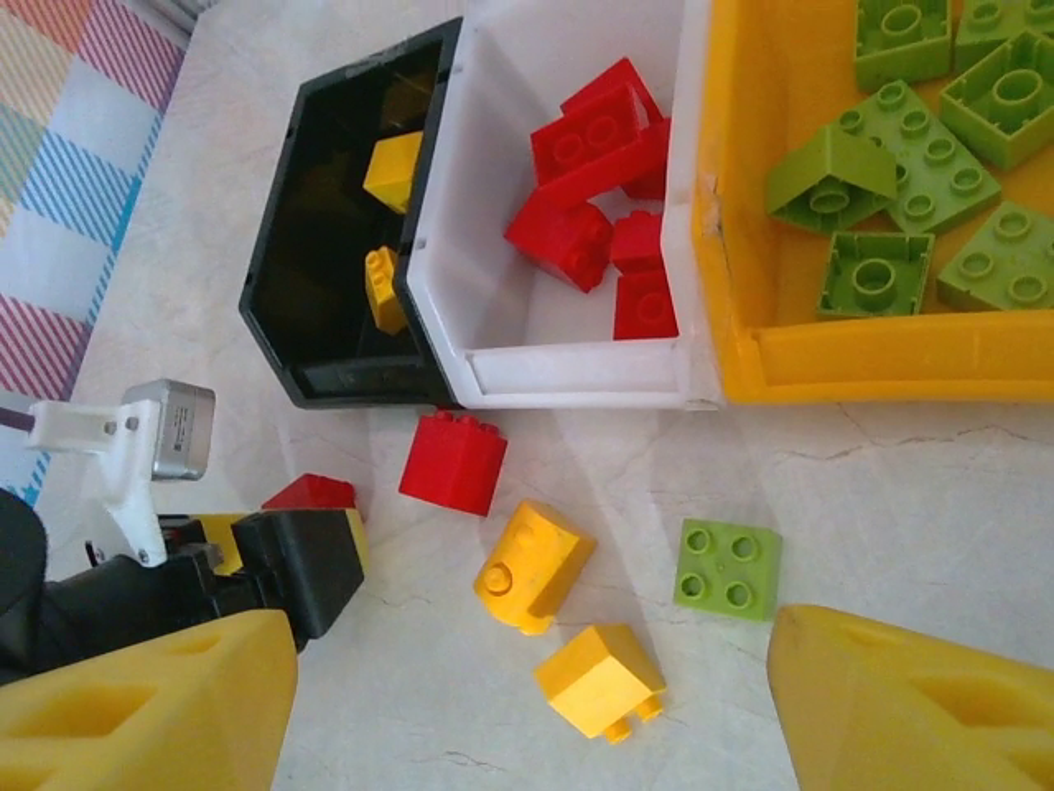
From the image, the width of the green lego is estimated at 3.5cm.
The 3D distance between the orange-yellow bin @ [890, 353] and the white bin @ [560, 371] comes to 11.7cm.
